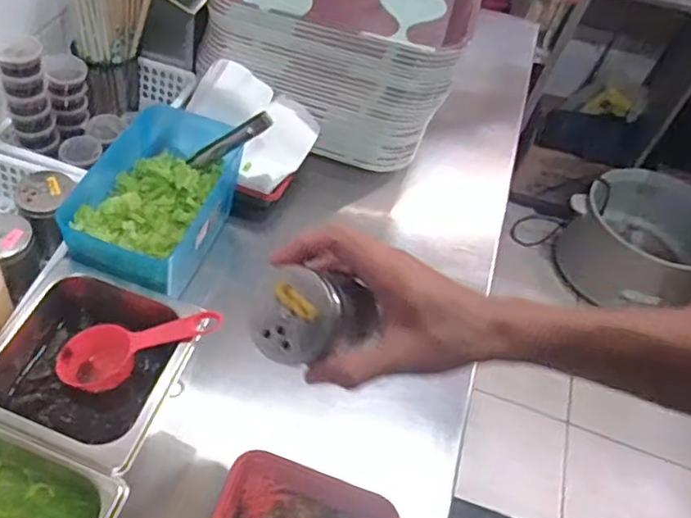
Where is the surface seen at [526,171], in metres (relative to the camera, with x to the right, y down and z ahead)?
(0.512, -0.256, 1.997)

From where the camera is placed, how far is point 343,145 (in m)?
0.813

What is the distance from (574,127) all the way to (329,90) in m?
1.334

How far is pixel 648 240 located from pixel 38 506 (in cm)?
188.7

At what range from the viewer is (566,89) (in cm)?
217.6

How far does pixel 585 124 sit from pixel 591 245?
343 mm

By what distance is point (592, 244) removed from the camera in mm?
1857

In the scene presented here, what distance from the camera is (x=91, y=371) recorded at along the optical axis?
559 mm

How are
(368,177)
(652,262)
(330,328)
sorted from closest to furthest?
(330,328), (368,177), (652,262)

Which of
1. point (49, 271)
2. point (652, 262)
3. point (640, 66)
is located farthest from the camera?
point (640, 66)

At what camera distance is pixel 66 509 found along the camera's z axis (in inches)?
18.25

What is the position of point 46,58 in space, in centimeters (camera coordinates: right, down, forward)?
(-34.8, -23.3, 68.5)

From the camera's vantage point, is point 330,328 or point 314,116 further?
point 314,116

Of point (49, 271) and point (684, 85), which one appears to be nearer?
point (49, 271)

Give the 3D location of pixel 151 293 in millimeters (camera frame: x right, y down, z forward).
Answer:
(-187, 32, 577)

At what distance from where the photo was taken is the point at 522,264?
1.975 metres

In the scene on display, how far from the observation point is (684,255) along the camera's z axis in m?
2.006

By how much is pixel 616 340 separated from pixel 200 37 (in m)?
0.598

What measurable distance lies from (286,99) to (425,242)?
1.408 m

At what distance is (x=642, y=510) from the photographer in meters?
1.456

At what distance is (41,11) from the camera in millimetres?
688

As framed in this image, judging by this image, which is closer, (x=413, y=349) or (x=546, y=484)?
(x=413, y=349)

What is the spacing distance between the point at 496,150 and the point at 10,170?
5.072ft
